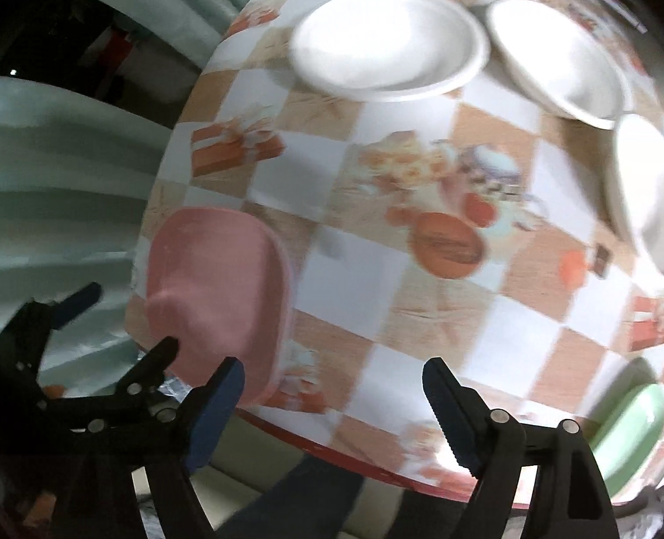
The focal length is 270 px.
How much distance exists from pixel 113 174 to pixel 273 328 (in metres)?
0.488

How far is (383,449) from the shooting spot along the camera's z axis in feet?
0.525

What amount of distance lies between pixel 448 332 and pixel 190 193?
0.702 feet

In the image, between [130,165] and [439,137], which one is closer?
[439,137]

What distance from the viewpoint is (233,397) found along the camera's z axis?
86 mm

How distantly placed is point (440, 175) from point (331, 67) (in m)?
0.114

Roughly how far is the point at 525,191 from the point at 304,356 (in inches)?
7.06

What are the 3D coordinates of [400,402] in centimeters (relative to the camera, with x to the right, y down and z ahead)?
(4.4, 8.6, 15.7)

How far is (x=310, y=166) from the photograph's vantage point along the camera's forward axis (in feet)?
0.550

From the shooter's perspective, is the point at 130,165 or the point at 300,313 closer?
the point at 300,313

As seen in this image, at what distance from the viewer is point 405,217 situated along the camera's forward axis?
6.03 inches

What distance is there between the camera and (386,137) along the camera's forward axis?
15.4cm

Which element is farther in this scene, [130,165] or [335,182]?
[130,165]

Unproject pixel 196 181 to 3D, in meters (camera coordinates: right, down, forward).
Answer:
(-0.109, -0.072, 0.192)

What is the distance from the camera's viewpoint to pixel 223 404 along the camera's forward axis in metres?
0.078

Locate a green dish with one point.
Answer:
(629, 431)

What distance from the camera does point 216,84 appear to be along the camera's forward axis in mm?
187

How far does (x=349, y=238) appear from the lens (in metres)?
0.163
